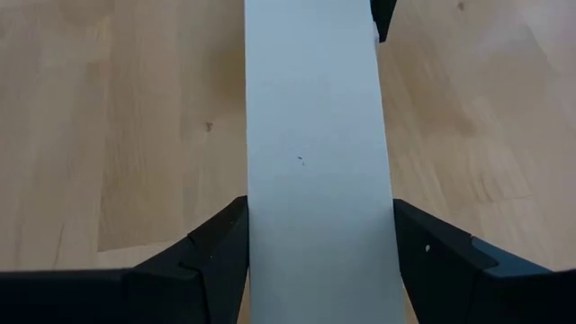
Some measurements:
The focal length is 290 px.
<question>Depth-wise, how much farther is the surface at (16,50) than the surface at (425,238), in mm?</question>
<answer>96 millimeters.</answer>
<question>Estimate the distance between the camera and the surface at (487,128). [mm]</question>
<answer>144 millimeters.</answer>
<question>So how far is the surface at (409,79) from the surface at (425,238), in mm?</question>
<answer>104 millimeters.</answer>
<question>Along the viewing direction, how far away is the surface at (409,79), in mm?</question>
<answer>155 millimeters.</answer>
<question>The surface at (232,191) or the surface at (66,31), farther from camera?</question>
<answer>The surface at (66,31).</answer>
